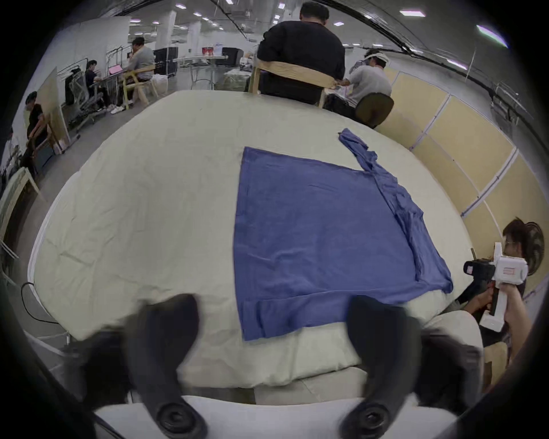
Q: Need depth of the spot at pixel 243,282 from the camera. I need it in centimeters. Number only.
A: 20.8
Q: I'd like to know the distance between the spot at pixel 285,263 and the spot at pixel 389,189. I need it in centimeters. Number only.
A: 42.2
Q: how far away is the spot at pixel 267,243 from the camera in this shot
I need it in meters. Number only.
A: 0.249
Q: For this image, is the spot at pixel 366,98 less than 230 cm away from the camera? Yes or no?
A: Yes.
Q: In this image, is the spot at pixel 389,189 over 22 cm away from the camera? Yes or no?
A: Yes.
